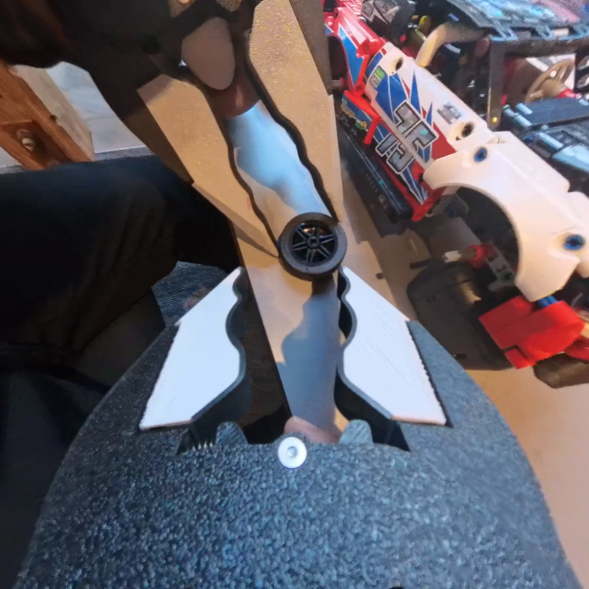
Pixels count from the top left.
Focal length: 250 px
From the viewpoint of this photo, point (293,193) is 18.4 centimeters away.
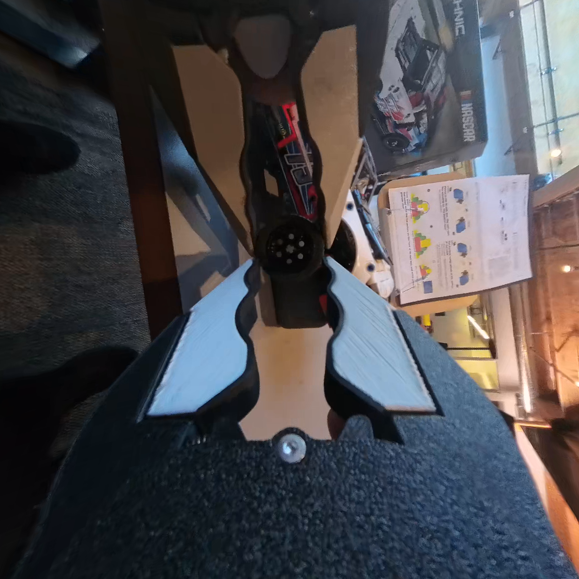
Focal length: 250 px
From the viewpoint of this photo, point (187,356) is 7.7 centimeters away.
